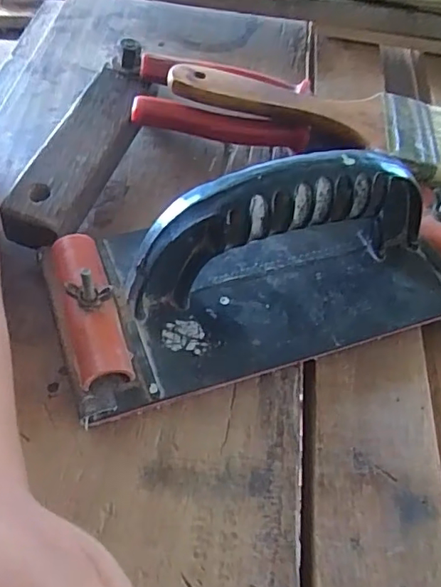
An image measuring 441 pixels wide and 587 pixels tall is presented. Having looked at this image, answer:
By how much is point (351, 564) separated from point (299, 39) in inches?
15.83

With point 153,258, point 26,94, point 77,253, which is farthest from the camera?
point 26,94

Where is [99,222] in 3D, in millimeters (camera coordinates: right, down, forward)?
(-68, -39, 306)

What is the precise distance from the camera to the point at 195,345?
0.799ft

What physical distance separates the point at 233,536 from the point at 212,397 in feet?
0.197

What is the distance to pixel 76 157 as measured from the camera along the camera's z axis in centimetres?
29.8

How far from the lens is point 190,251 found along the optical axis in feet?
0.786

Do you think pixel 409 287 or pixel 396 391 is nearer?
pixel 396 391

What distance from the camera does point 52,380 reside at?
0.784 feet

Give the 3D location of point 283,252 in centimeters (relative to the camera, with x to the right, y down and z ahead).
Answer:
(3.2, -2.1, 28.2)

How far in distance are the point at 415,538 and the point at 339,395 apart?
6.5 cm

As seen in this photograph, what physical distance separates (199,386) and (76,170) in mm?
137

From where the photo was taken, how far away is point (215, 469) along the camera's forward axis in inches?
8.60

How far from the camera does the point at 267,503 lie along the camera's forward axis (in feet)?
0.692

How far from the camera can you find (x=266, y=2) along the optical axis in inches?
17.25

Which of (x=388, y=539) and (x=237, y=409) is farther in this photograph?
(x=237, y=409)

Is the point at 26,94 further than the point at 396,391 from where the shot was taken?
Yes

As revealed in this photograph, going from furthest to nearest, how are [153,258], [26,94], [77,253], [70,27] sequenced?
[70,27]
[26,94]
[77,253]
[153,258]

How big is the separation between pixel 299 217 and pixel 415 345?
0.088 meters

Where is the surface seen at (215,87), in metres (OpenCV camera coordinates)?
(-0.003, -0.116, 0.316)

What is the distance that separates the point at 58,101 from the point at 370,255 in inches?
9.31

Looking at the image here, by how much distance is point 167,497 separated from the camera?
8.22 inches

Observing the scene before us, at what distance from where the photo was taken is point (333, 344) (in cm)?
25.4
